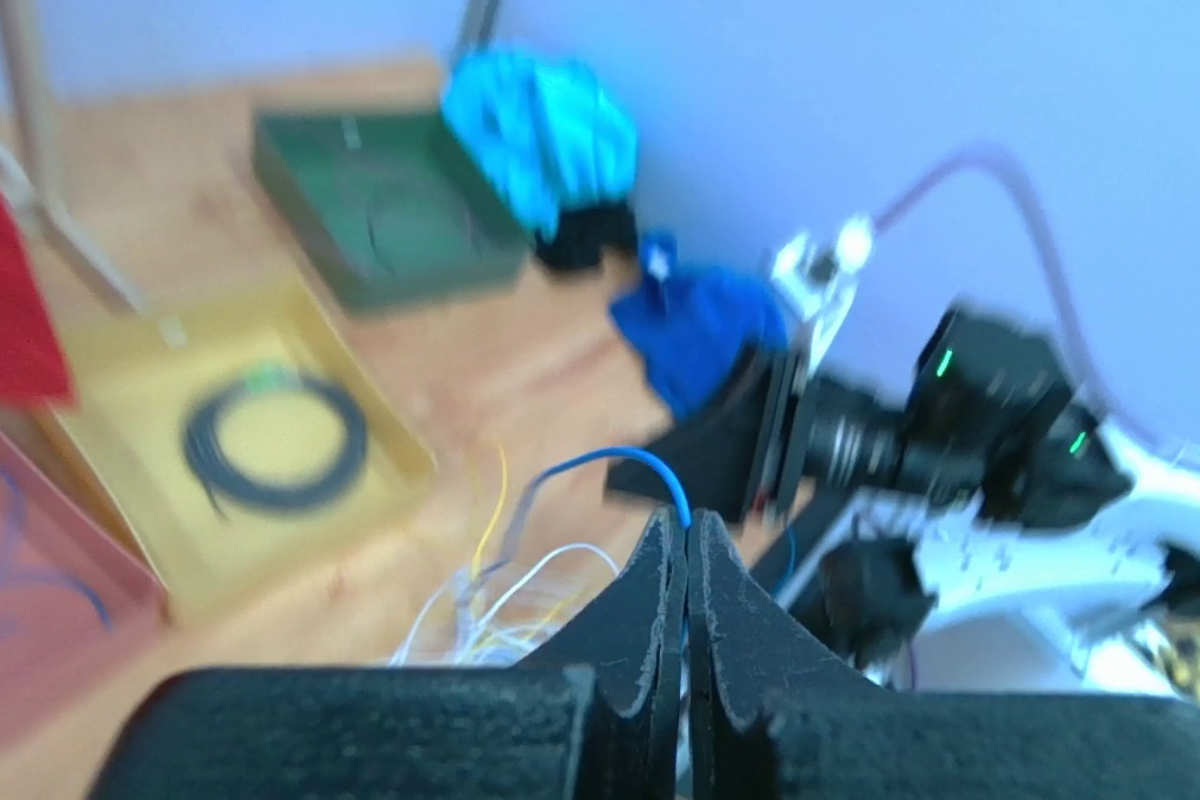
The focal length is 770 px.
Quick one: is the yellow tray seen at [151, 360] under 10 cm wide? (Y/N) N
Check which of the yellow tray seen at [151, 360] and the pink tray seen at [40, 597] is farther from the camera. the yellow tray
